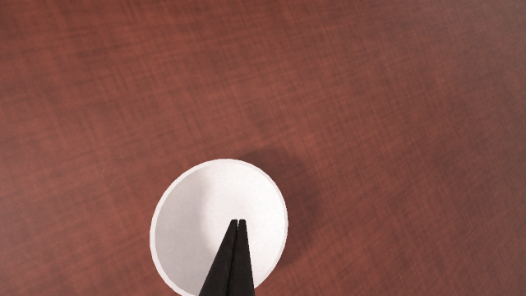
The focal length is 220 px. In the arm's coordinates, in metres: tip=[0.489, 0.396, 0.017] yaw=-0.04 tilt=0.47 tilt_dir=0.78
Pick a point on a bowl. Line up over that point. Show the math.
Bowl: pixel (207, 218)
Spot straight below the gripper: (219, 208)
Error right in the image ≈ -0.010 m
Error up in the image ≈ -0.007 m
Image right, in the arm's axes = (cos(yaw), sin(yaw)) = (cos(-0.04), sin(-0.04)) = (0.999, -0.040)
Image up, in the arm's axes = (-sin(yaw), cos(yaw)) = (0.040, 0.999)
Move = error right × image right + error up × image up = -0.010 × (0.999, -0.040) + (-0.007) × (0.040, 0.999) = (-0.010, -0.007) m
Target = tip + move = (0.489, 0.396) + (-0.010, -0.007) = (0.479, 0.389) m
Distance to move = √((-0.010)² + (-0.007)²) = 0.012 m
Lined up before the move (within 0.02 m)? 0.012 < 0.02, so yes
